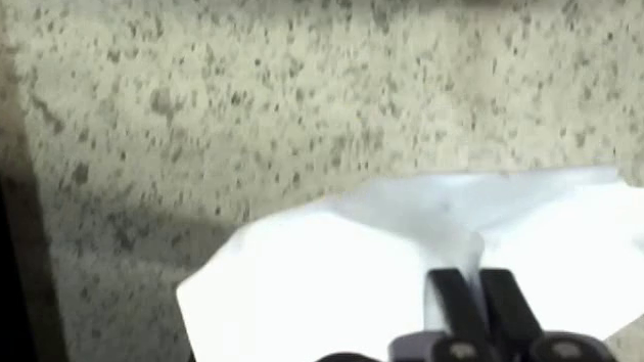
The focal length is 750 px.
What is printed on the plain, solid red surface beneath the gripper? The surface is speckled beige, not red.
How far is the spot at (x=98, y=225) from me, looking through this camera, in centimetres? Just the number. 38.5
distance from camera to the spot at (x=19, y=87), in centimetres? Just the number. 36.8
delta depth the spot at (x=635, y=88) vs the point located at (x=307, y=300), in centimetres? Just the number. 14.1
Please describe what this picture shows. A black gripper is positioned at a thin, crumpled white sheet lying on a pale surface with dark speckles.
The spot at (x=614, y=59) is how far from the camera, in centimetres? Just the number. 33.2
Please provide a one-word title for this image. Grasping
